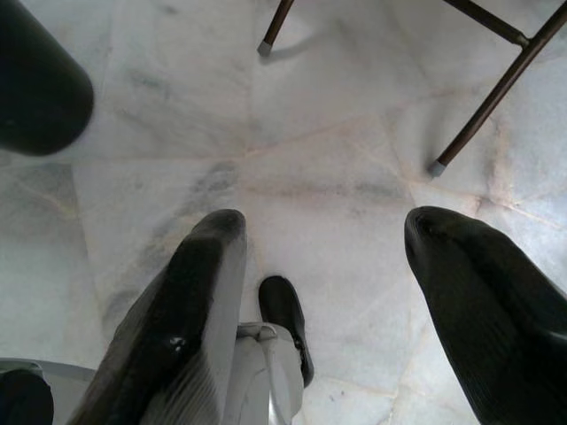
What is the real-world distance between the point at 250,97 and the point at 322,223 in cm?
29.5

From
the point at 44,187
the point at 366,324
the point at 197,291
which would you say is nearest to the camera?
the point at 197,291

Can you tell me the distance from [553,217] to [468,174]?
172mm

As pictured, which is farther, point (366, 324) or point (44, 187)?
point (44, 187)

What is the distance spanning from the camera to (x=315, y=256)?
0.673m

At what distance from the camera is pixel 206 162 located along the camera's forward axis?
0.716 m

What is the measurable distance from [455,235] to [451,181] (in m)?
0.673

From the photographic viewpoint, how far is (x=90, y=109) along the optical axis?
2.510 feet

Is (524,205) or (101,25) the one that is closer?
(524,205)

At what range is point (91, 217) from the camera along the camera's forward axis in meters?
0.727

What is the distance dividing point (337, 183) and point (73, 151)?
0.556 meters

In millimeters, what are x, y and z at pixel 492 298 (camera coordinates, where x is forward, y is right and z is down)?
(62, 37, 15)

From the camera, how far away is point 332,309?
2.151 feet

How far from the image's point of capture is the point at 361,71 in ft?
2.364

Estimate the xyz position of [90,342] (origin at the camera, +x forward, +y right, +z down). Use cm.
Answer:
(69.5, -36.4, 25.6)

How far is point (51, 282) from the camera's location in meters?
0.716

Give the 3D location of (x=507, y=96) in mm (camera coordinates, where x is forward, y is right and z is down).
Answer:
(691, 442, -219)

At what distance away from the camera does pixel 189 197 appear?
710 mm

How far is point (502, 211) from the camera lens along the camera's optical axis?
0.667m

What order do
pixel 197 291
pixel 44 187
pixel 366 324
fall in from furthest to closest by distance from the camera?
pixel 44 187, pixel 366 324, pixel 197 291

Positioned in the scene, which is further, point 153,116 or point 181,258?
point 153,116

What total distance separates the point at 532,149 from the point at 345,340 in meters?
0.508

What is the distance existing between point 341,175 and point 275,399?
19.49 inches
